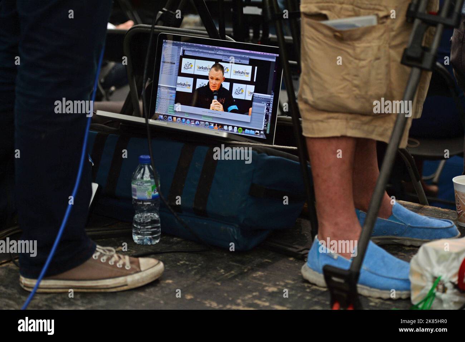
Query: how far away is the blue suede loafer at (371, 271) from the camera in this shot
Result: Somewhere near 158.6 cm.
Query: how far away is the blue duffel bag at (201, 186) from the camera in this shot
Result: Somewhere near 181.3 cm.
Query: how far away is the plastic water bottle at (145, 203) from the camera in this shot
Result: Somewhere near 185.2 cm.
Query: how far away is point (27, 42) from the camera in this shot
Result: Somewhere near 146.3 cm.
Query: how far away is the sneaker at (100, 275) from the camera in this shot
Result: Somewhere near 158.0 cm.
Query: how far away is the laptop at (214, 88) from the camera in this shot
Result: Somewhere near 199.6 cm.
